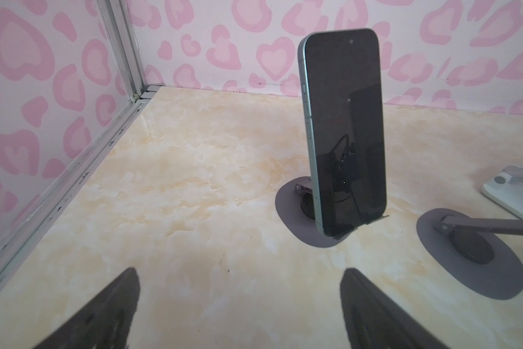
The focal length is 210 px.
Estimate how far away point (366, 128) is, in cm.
17.0
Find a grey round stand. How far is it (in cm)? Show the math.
Position in the image: (301, 225)
Opposite edges: (285, 184), (326, 247)
Size in pixels = sqrt((326 - 285)^2 + (247 - 184)^2) = 75 px
Actual size ≈ 7.9 cm
Distance = focal length * actual size / size in pixels = 210 * 7.9 / 75 = 22.1 cm
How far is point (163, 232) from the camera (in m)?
0.218
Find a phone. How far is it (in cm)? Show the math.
Position in the image: (339, 56)
Opposite edges: (336, 31), (352, 230)
Size in pixels = sqrt((352 - 336)^2 + (230 - 31)^2) = 200 px
Actual size ≈ 14.6 cm
Distance = focal length * actual size / size in pixels = 210 * 14.6 / 200 = 15.3 cm
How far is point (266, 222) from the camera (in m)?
0.228
